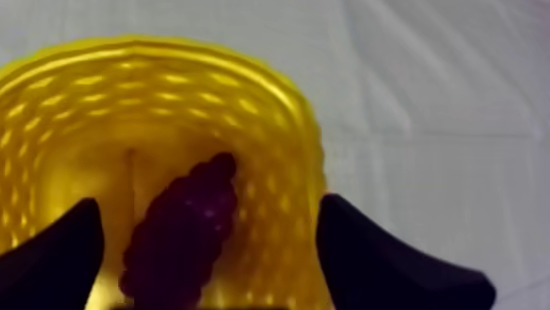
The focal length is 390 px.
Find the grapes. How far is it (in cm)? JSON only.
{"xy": [179, 229], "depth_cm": 21.1}
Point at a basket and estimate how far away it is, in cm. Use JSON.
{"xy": [28, 133], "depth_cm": 21.2}
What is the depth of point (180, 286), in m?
0.206
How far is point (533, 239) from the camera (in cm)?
32.0
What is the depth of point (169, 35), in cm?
30.3
